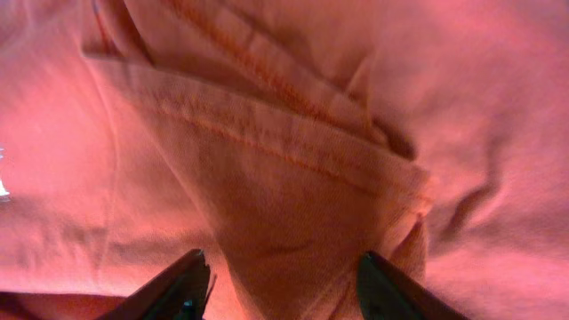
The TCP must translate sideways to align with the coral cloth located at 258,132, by 0.010 m to the left.
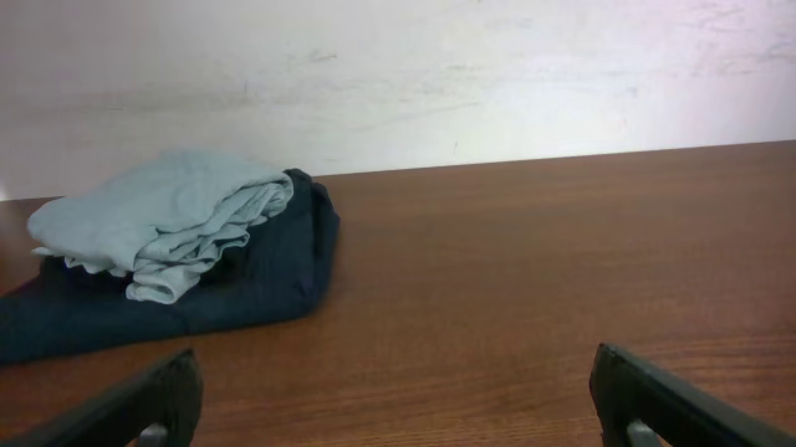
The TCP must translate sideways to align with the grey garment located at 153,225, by 0.197 m to the left.
